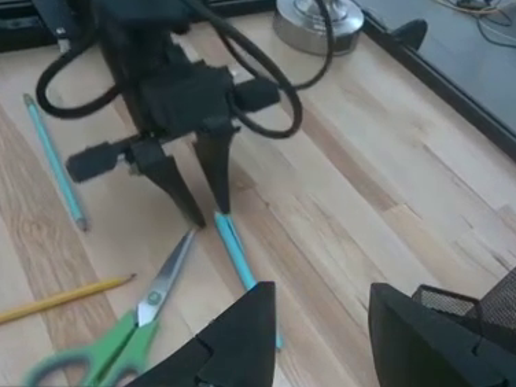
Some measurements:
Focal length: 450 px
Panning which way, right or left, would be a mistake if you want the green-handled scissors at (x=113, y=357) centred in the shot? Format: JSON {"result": "right"}
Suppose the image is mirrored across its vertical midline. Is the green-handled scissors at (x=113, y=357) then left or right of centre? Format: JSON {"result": "right"}
